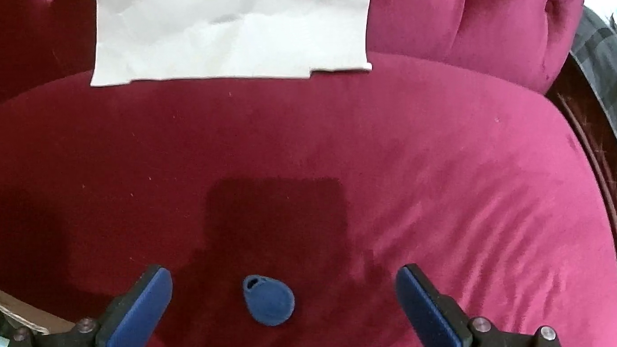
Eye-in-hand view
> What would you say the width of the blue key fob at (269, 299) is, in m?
about 0.029 m
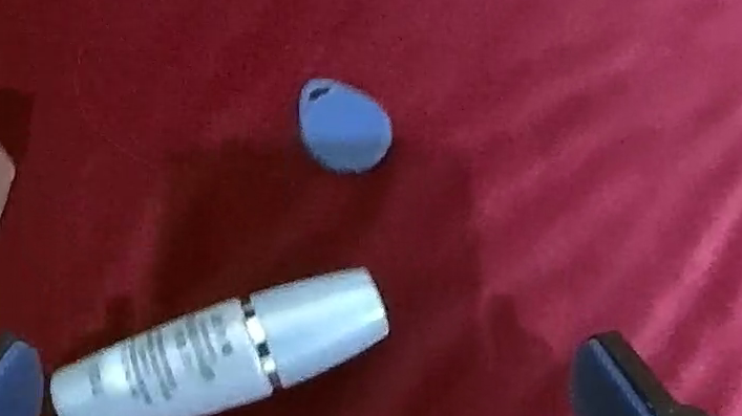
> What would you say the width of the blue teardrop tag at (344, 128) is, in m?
about 0.030 m
